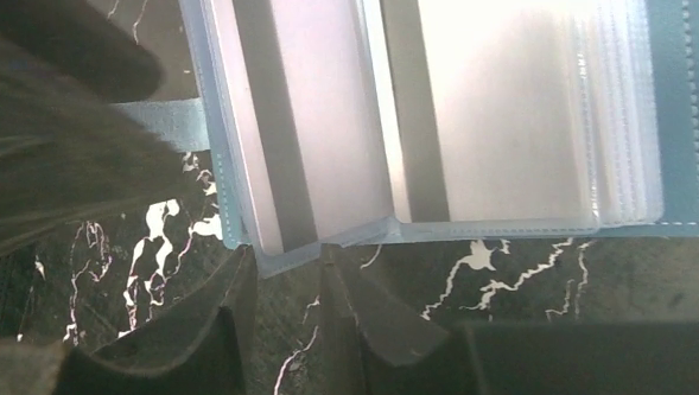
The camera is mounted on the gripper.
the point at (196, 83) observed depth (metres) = 0.197
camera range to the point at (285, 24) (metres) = 0.142
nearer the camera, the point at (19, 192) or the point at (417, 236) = point at (19, 192)
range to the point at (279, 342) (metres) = 0.211
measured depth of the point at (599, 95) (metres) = 0.136
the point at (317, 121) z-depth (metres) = 0.149
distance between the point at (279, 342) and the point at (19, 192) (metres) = 0.131
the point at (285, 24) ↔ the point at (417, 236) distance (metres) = 0.078
